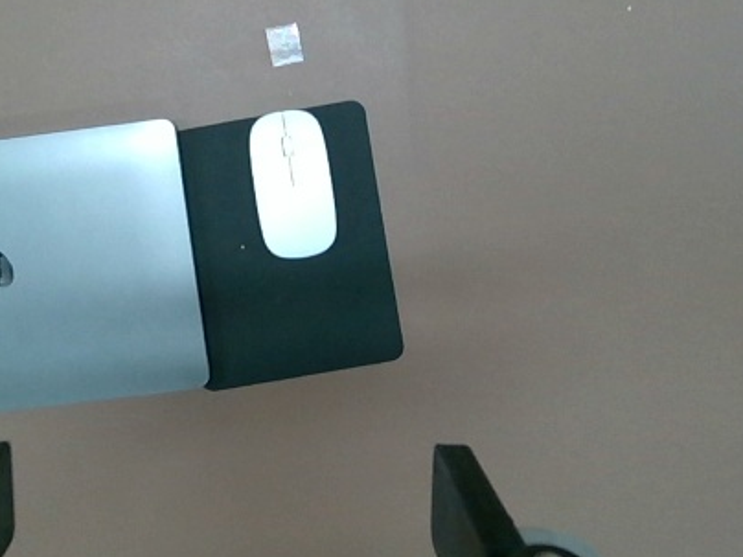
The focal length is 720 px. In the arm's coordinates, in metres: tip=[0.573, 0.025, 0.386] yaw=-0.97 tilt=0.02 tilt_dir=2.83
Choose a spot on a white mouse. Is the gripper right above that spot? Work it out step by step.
White mouse: at (289, 155)
Where the gripper would land: (265, 220)
Gap right in the image ≈ 0.019 m
Gap up in the image ≈ 0.050 m
Image right, in the arm's axes = (cos(yaw), sin(yaw)) = (cos(-0.97), sin(-0.97)) = (0.565, -0.825)
Image up, in the arm's axes = (-sin(yaw), cos(yaw)) = (0.825, 0.565)
Move = gap right · image right + gap up · image up = 0.019 · (0.565, -0.825) + 0.050 · (0.825, 0.565) = (0.052, 0.013) m
Target = tip + move = (0.573, 0.025) + (0.052, 0.013) = (0.625, 0.038) m
Length of the move = √(0.052² + 0.013²) = 0.054 m
Lined up (within 0.02 m)? 0.054 ≥ 0.02, so no
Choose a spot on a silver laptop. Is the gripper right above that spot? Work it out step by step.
Silver laptop: at (11, 274)
Where the gripper would land: (265, 220)
Gap right in the image ≈ -0.196 m
Gap up in the image ≈ -0.037 m
Image right, in the arm's axes = (cos(yaw), sin(yaw)) = (cos(-0.97), sin(-0.97)) = (0.565, -0.825)
Image up, in the arm's axes = (-sin(yaw), cos(yaw)) = (0.825, 0.565)
Move = gap right · image right + gap up · image up = -0.196 · (0.565, -0.825) + (-0.037) · (0.825, 0.565) = (-0.141, 0.141) m
Target = tip + move = (0.573, 0.025) + (-0.141, 0.141) = (0.432, 0.166) m
Length of the move = √((-0.141)² + 0.141²) = 0.199 m
Lined up (within 0.02 m)? 0.199 ≥ 0.02, so no
